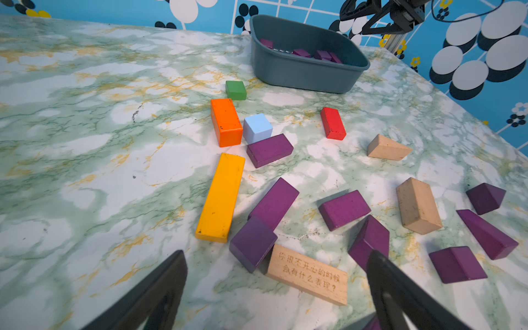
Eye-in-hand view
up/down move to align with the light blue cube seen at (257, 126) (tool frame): up by 8 mm
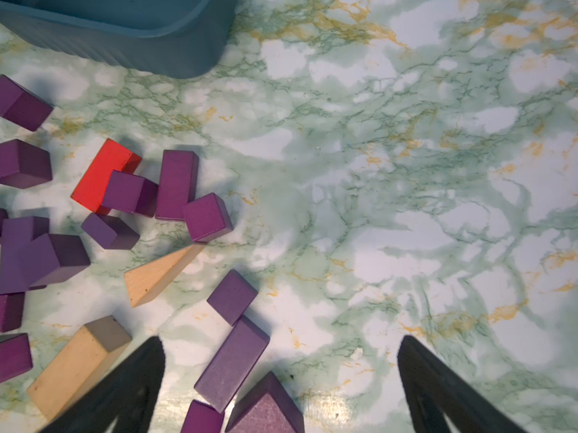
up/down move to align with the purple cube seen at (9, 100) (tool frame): up by 75 mm
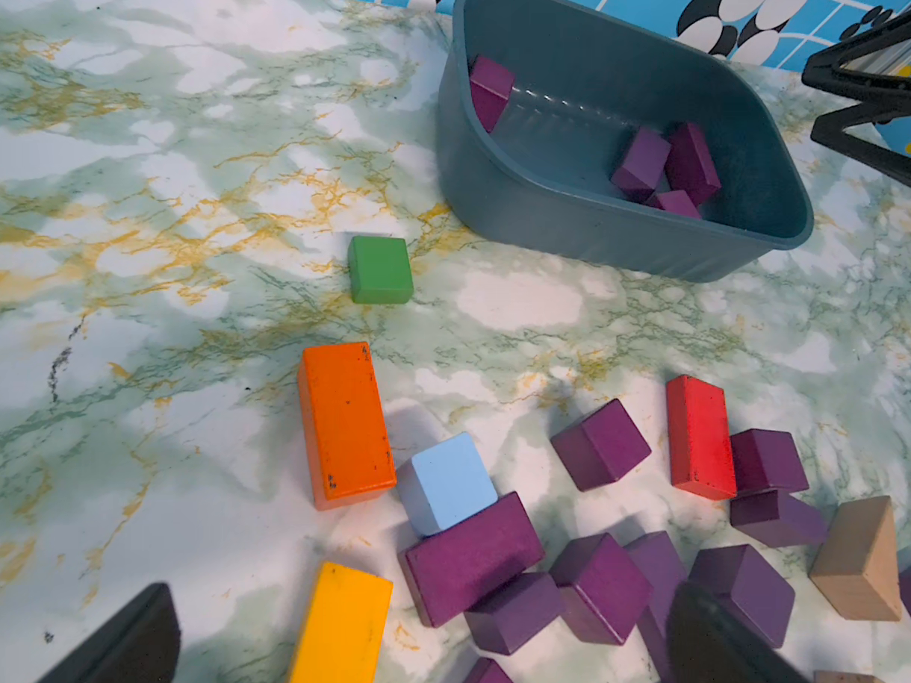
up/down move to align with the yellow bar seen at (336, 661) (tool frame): down by 95 mm
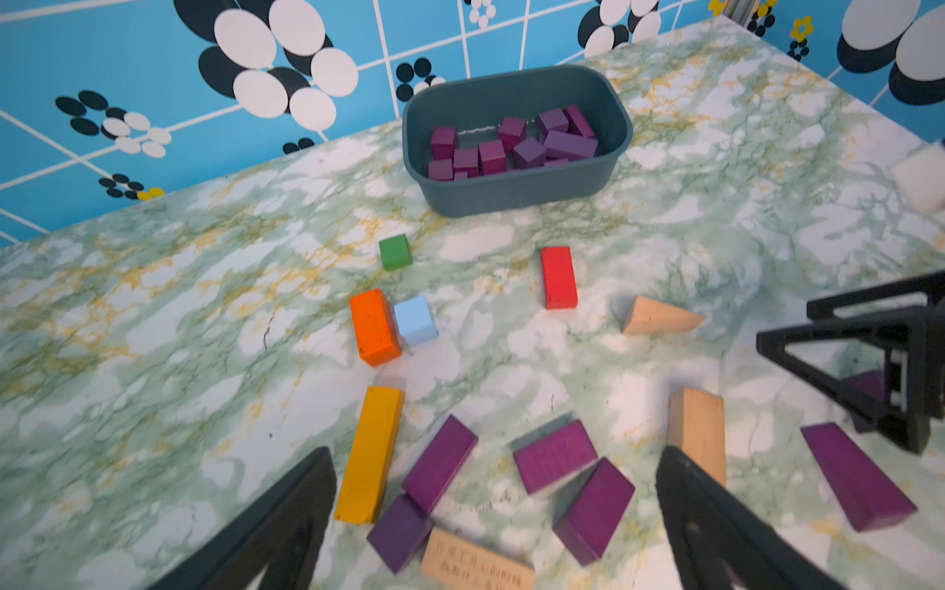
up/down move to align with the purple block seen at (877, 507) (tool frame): down by 141 mm
